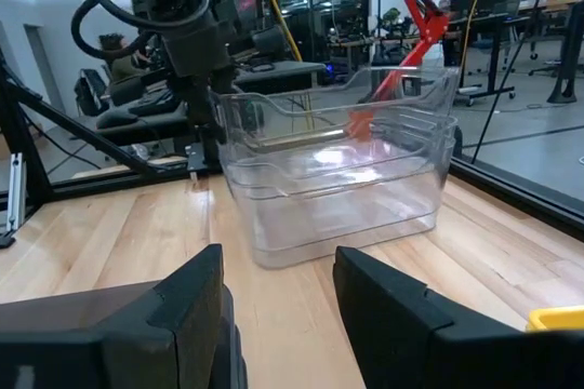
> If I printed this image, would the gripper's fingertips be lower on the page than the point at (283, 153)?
Yes.
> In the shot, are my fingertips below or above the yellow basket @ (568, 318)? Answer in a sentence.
In the shot, the fingertips are above the yellow basket @ (568, 318).
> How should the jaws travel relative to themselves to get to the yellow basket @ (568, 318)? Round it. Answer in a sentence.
Seen from the gripper's frame, the fingertips reach the yellow basket @ (568, 318) by moving 0.17 m to the right, 0.08 m down and 0.06 m forward.
